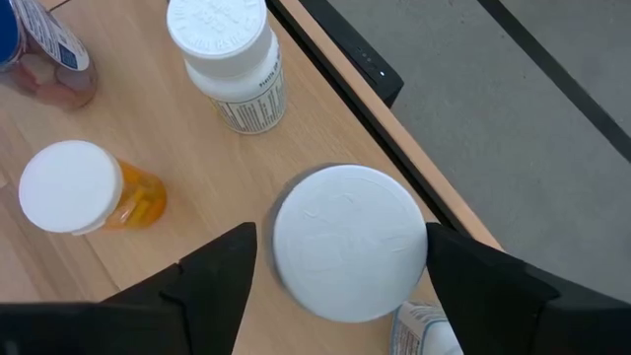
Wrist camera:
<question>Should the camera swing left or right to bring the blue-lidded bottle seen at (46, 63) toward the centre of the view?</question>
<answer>left</answer>
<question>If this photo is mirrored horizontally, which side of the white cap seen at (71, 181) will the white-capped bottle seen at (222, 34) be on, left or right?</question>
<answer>left</answer>
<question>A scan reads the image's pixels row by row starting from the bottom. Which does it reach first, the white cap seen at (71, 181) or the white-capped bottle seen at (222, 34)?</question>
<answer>the white cap</answer>
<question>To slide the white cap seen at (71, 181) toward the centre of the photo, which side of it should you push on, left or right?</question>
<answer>left</answer>
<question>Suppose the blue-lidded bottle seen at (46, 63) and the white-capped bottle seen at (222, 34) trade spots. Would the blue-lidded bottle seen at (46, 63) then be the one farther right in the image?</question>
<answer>yes</answer>
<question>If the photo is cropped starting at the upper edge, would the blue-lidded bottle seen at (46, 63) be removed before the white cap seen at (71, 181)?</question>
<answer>yes</answer>
